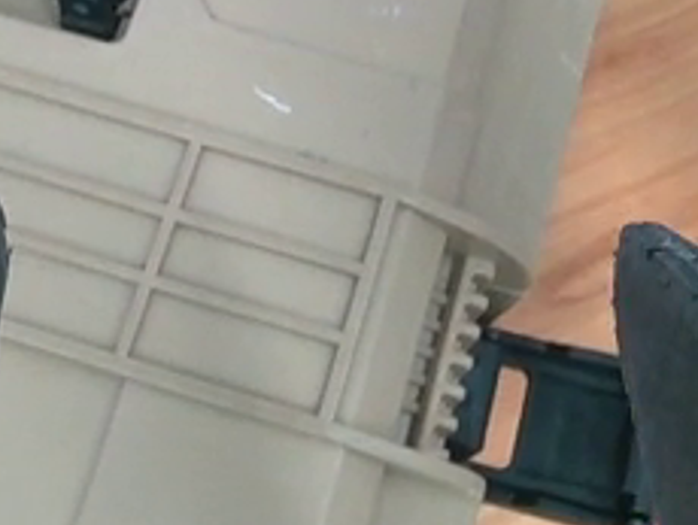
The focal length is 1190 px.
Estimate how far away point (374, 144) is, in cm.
28.2
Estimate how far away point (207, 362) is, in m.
0.263
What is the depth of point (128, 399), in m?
0.260
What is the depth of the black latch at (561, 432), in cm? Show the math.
Real size ≈ 4.9 cm
Opposite edges: (543, 517), (579, 348)
Size in pixels = √((579 − 543)² + (517 − 348)²) = 173 px
Distance from the camera = focal length × real size ÷ size in pixels = 1190 × 4.9 ÷ 173 = 33.7 cm
